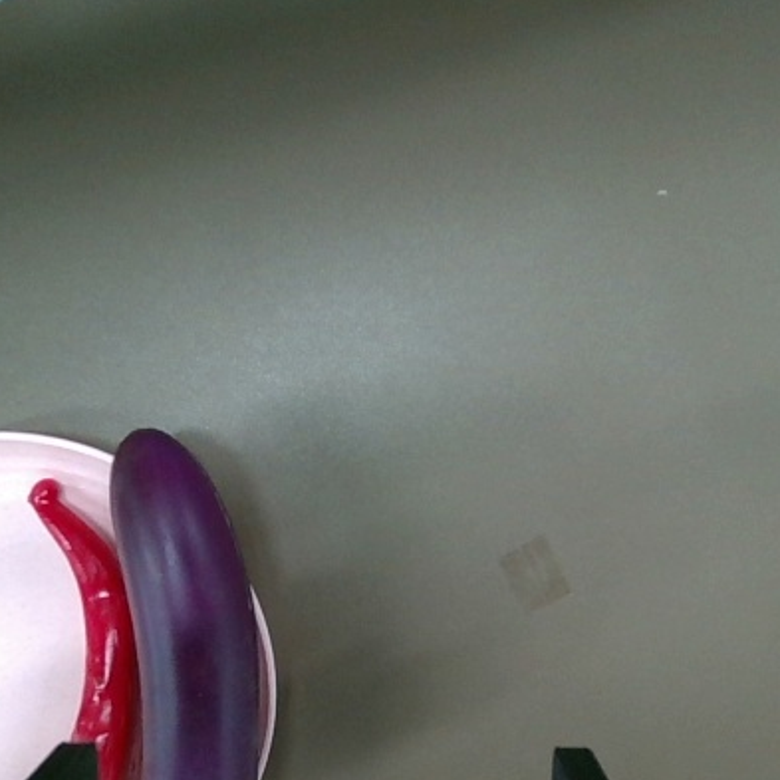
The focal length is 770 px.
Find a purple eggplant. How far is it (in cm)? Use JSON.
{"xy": [175, 536], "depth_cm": 25.1}
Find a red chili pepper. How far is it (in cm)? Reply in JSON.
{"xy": [108, 715], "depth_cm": 28.3}
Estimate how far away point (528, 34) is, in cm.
31.7
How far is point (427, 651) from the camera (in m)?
0.326
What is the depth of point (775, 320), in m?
0.337
